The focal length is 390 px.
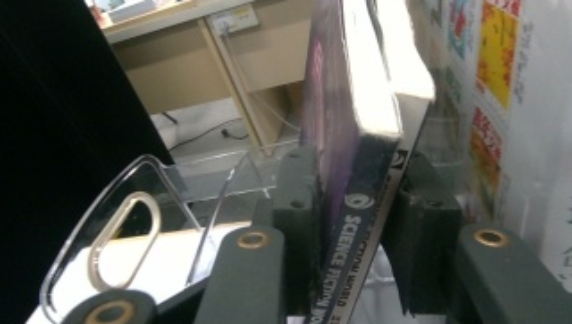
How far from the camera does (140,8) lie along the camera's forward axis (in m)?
1.588

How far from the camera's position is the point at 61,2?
1.154 m

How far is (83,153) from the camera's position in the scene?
4.644 feet

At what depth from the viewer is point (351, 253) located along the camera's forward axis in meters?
0.082

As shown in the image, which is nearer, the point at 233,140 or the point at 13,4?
the point at 13,4

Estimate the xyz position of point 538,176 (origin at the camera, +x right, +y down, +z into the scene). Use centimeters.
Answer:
(4.4, 0.3, 6.4)

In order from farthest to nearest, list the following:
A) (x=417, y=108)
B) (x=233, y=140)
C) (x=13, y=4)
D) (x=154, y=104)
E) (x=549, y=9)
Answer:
1. (x=233, y=140)
2. (x=154, y=104)
3. (x=13, y=4)
4. (x=417, y=108)
5. (x=549, y=9)

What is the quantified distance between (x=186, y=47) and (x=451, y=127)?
1.579 metres

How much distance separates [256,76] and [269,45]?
0.486ft

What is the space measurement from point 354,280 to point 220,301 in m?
0.039

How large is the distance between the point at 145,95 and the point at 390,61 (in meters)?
1.825

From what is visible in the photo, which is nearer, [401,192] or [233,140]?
[401,192]

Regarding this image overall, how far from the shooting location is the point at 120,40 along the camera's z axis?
160.0 centimetres

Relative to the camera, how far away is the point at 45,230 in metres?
1.397

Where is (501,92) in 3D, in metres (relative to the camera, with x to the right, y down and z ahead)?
(0.052, -0.017, 0.089)

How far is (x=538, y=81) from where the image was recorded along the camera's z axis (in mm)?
57

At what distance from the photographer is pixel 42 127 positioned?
1380 millimetres
